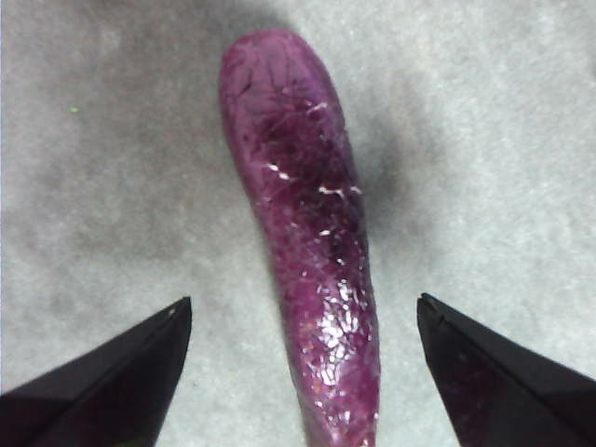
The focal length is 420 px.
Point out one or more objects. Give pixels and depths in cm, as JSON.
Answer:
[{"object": "eggplant", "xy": [313, 250], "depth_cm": 12.2}]

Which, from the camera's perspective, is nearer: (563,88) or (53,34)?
(53,34)

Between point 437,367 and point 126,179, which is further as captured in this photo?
point 126,179

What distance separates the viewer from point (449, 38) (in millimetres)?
160

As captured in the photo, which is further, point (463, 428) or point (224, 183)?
point (224, 183)

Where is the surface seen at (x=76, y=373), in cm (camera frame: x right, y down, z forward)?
(-4.6, 3.0, 8.5)

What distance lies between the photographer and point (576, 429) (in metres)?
0.067

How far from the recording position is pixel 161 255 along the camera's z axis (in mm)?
155

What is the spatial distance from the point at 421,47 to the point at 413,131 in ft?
0.102

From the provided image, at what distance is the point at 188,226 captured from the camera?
0.155m

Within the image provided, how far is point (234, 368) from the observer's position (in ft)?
0.527

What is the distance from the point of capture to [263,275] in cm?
15.9

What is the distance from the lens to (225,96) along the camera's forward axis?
12.4 cm

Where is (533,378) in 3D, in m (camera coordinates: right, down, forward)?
(0.044, 0.030, 0.083)

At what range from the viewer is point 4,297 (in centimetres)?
15.0

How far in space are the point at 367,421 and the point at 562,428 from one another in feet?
0.252

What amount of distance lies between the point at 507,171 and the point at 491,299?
0.051 m

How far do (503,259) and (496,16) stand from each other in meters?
0.094
